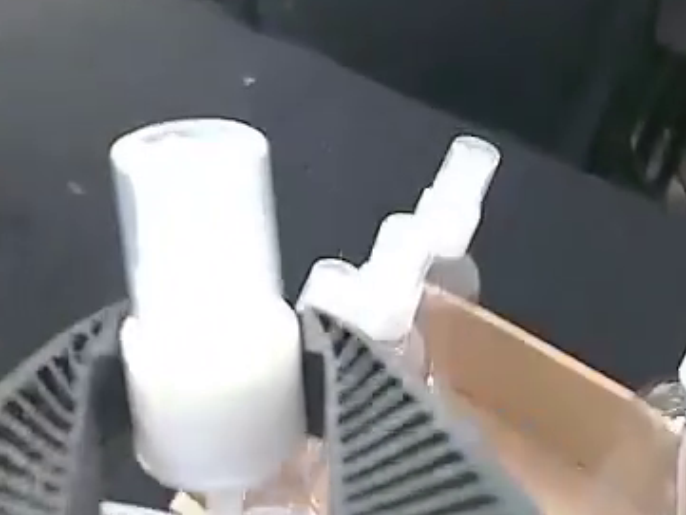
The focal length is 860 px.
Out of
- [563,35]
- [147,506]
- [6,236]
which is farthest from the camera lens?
[563,35]

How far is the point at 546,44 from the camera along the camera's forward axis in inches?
28.58

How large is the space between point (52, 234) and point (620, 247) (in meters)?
0.29

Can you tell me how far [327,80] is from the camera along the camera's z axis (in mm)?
541

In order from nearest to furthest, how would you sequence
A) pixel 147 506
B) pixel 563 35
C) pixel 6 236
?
pixel 147 506, pixel 6 236, pixel 563 35

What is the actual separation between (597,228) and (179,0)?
31.8 cm

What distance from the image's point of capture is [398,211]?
0.47 metres

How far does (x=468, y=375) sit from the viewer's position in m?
0.39

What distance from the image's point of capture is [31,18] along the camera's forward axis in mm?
563

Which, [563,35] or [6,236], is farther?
[563,35]

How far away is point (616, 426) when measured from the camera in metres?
0.35

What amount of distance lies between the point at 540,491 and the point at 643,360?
0.09m

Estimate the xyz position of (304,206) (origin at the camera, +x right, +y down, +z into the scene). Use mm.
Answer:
(-20, -27, 465)

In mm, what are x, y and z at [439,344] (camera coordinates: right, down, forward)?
(41, 37, 383)

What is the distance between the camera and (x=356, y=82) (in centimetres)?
54.3

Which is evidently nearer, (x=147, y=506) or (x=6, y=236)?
(x=147, y=506)

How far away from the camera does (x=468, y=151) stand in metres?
0.31

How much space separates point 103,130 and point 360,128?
0.15m

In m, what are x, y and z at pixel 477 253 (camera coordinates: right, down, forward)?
(0.069, -0.002, 0.456)

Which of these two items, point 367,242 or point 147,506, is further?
point 367,242

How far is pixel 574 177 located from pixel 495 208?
0.06m

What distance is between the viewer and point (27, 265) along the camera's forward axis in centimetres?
42.0

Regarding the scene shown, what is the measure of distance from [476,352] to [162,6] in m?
0.35
